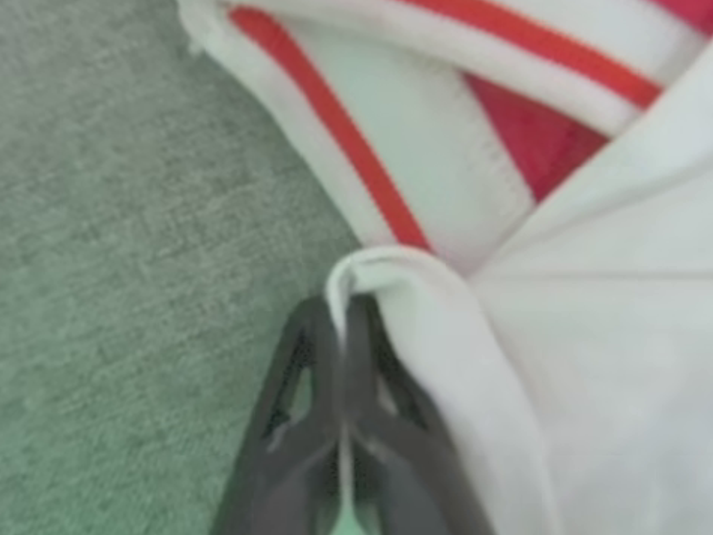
The scene depth at point (491, 215) is 3.5 inches.
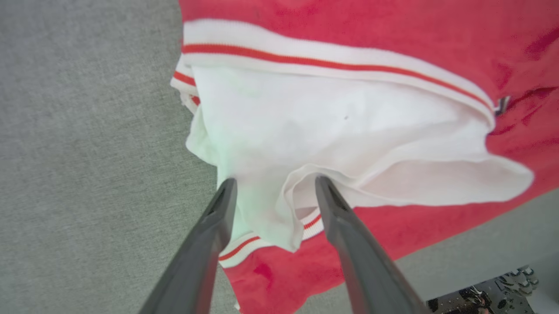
The scene depth at the white sleeve at (332, 131) is 4.6 inches.
